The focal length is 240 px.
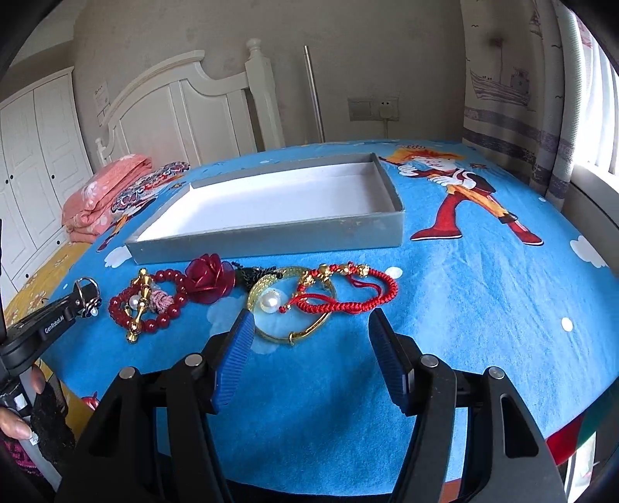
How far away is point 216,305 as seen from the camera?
16.6 centimetres

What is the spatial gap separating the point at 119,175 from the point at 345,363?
1347 mm

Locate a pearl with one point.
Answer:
(270, 302)

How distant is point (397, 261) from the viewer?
17.4cm

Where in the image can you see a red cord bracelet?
[348,305]

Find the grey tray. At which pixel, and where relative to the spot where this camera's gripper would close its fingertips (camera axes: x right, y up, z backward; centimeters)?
[270,240], offset (-3.4, 4.9, -6.2)

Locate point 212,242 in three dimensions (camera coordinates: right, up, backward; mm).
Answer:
(-88, 12, -199)

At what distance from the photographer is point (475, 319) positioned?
120 mm

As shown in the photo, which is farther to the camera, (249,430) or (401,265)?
(401,265)

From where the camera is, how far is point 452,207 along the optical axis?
0.224 meters

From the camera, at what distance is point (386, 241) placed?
18.3cm

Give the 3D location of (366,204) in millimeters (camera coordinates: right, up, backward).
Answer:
(58, 55, -246)

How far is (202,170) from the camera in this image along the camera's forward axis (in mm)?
515

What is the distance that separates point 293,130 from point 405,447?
3.152 ft

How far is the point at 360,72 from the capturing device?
631mm

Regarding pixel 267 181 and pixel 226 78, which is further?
pixel 226 78

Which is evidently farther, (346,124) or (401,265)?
(346,124)

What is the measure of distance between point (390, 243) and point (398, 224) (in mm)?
19

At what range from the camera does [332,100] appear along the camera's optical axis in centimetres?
72.6

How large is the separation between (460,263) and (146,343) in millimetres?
250
